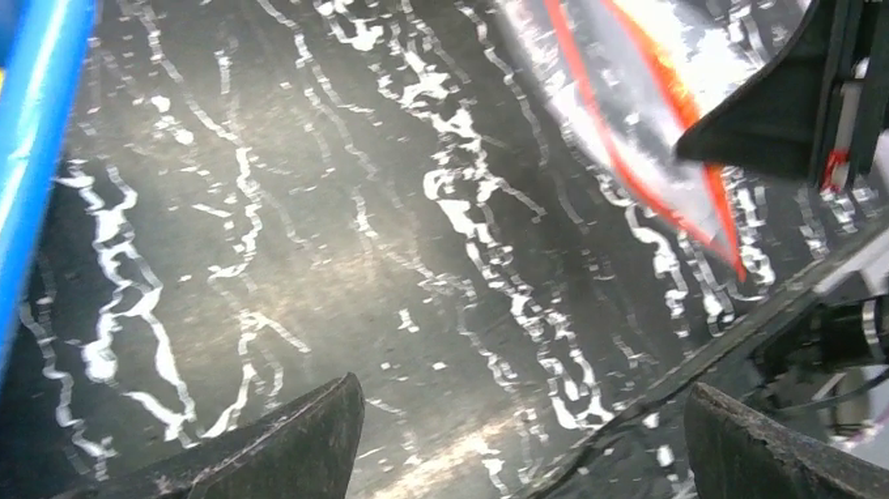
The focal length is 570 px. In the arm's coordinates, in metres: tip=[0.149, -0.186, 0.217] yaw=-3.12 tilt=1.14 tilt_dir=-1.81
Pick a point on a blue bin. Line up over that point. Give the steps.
Blue bin: pixel (34, 29)
Spot straight below the gripper: (352, 413)
Gap right in the picture ≈ -0.135 m
Gap up in the picture ≈ 0.119 m
Picture right, in the arm's axes = (cos(yaw), sin(yaw)) = (cos(-3.12), sin(-3.12)) = (-1.000, -0.022)
Picture up, in the arm's axes = (-sin(yaw), cos(yaw)) = (0.022, -1.000)
Move = gap right × picture right + gap up × picture up = -0.135 × (-1.000, -0.022) + 0.119 × (0.022, -1.000) = (0.138, -0.116) m
Target = tip + move = (0.149, -0.186) + (0.138, -0.116) = (0.287, -0.302) m
Length of the move = √(0.138² + (-0.116)²) = 0.180 m
Lined up before moving (within 0.02 m)? 0.180 ≥ 0.02, so no
